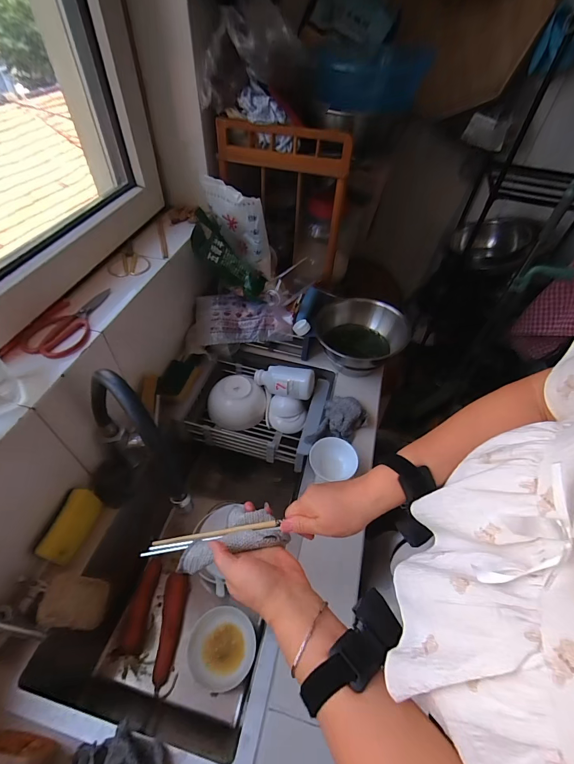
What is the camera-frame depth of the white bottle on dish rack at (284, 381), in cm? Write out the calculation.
Opposite edges: (254, 374), (314, 386)
Actual size parallel to the image plane: about 15.3 cm
Size in the image = sqrt((314 - 254)^2 + (386 - 374)^2) = 61 px
Focal length: about 340 px
Distance = focal length * actual size / size in the image = 340 * 15.3 / 61 = 85.3 cm
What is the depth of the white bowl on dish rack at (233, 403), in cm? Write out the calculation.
Opposite edges: (207, 403), (266, 403)
Actual size parallel to the image plane: about 15.2 cm
Size in the image = 266 - 207 = 59 px
Distance = focal length * actual size / size in the image = 340 * 15.2 / 59 = 87.6 cm
